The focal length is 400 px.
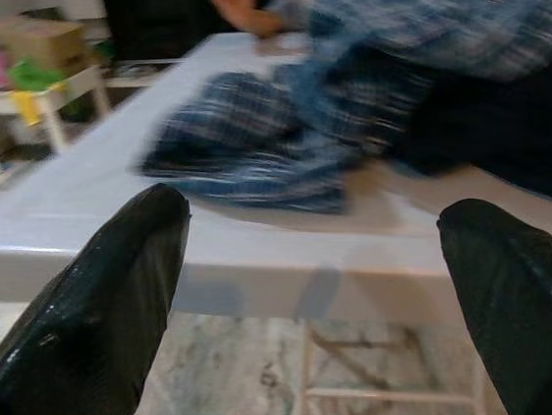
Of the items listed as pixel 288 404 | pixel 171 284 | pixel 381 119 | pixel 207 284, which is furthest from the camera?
pixel 288 404

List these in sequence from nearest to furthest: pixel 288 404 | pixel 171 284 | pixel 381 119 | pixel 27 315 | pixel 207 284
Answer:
pixel 27 315 → pixel 171 284 → pixel 207 284 → pixel 381 119 → pixel 288 404

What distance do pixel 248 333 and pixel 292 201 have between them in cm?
90.8

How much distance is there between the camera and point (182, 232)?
0.314 feet

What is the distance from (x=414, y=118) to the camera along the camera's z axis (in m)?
0.258

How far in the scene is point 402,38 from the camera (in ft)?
0.735

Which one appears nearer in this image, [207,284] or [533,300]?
[533,300]

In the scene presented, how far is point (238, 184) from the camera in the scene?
24.1 centimetres

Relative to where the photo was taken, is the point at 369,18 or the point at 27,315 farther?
the point at 369,18

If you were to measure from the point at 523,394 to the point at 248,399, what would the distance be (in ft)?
3.169

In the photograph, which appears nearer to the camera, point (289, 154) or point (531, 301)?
point (531, 301)

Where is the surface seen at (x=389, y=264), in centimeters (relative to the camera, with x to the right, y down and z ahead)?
(5.9, 2.9, 20.5)

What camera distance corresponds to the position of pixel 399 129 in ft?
0.852

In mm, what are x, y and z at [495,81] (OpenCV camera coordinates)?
(133, -76, 237)

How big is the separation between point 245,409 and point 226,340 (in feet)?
0.629

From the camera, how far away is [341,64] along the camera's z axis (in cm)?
24.4

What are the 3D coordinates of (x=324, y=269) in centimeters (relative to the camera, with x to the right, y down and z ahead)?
(2.5, 3.3, 20.6)

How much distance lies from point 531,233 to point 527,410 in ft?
0.103

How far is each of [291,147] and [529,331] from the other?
8.30 inches

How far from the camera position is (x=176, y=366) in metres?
1.010

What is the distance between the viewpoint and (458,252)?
0.305ft

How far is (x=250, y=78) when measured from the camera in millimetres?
280

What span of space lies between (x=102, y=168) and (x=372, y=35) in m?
0.215
